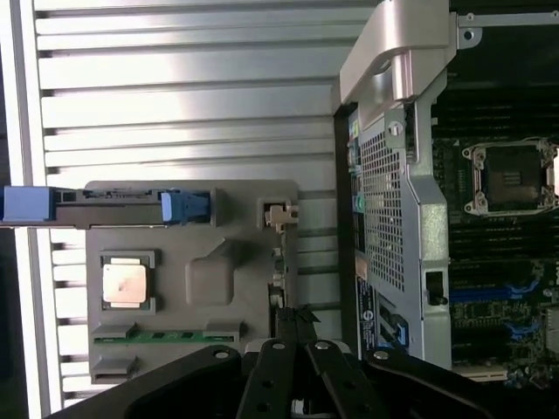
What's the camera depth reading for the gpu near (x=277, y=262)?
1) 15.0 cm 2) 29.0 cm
2
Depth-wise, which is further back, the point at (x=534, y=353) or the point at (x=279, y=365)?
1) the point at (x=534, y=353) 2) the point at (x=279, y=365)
1
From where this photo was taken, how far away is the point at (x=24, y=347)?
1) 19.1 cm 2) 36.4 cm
2
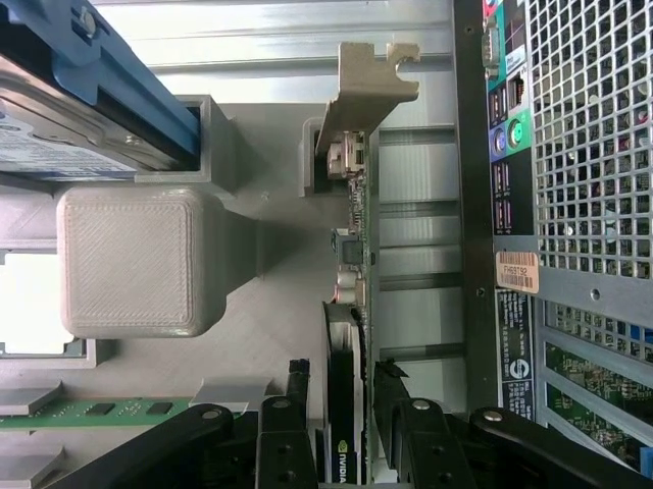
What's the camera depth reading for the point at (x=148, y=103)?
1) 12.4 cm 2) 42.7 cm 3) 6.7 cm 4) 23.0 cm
1
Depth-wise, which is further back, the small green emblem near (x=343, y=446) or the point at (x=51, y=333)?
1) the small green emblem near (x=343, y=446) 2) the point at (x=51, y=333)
2
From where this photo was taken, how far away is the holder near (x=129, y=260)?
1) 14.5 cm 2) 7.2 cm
2
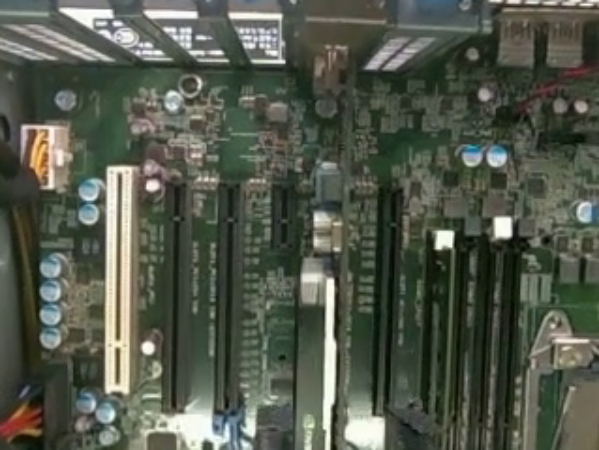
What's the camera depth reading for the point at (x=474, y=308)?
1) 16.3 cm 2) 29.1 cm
2
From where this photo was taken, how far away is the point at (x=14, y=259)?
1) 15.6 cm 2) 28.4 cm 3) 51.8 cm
2
